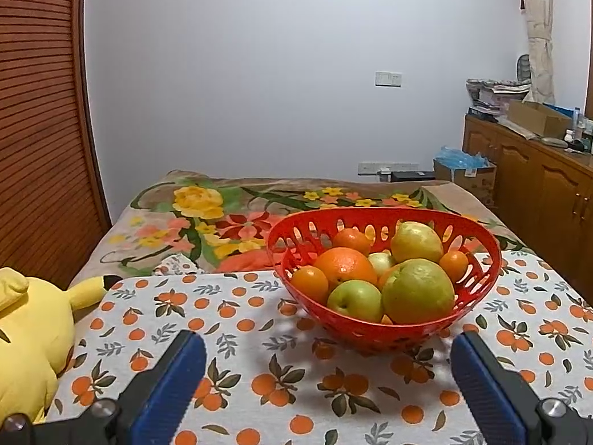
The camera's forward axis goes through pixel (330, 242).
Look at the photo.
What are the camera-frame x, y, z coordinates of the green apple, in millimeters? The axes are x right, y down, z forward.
(21, 54, 306)
